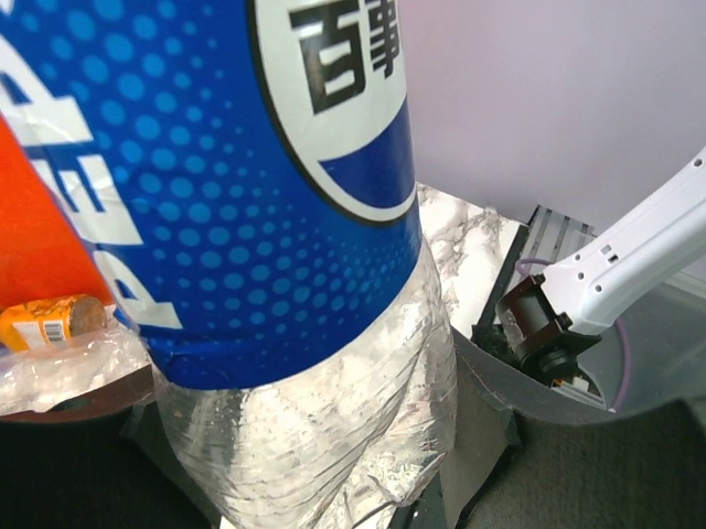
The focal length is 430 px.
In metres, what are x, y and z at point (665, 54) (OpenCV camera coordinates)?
(0.348, -0.243, 0.482)

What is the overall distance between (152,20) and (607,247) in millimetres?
383

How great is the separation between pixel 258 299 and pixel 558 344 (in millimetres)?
385

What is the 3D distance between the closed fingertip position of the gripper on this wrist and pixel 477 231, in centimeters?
55.2

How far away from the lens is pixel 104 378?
1.527 ft

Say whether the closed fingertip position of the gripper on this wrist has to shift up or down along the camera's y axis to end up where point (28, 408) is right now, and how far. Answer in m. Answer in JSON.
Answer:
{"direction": "down", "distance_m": 0.123}

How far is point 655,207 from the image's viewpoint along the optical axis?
1.067ft

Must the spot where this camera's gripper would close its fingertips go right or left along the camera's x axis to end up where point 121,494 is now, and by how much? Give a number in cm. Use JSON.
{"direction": "left", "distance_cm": 3.0}

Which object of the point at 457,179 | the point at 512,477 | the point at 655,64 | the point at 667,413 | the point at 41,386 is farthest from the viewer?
the point at 457,179

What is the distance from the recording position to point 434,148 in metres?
0.707

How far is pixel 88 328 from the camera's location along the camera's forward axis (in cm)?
46.2

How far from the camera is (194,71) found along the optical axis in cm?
4.5

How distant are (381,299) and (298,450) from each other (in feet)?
0.095

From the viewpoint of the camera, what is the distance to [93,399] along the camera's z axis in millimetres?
78

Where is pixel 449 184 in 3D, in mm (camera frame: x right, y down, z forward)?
(158, -146, 738)

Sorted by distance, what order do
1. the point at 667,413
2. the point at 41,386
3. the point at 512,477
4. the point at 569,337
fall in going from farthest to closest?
the point at 41,386
the point at 569,337
the point at 512,477
the point at 667,413

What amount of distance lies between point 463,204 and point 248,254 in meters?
0.677

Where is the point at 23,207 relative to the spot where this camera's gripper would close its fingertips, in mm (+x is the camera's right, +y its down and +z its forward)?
(-295, -75, 238)

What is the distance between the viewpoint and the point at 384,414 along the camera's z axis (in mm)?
77

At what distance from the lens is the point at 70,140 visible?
46 millimetres

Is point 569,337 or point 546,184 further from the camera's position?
point 546,184

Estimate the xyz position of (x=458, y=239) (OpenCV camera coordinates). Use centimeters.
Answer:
(15.2, -4.5, 64.7)

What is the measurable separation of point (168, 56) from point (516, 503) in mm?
76

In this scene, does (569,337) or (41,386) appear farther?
(41,386)

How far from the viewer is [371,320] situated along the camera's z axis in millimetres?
72

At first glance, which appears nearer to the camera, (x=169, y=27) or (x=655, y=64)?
(x=169, y=27)

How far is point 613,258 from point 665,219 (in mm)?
46
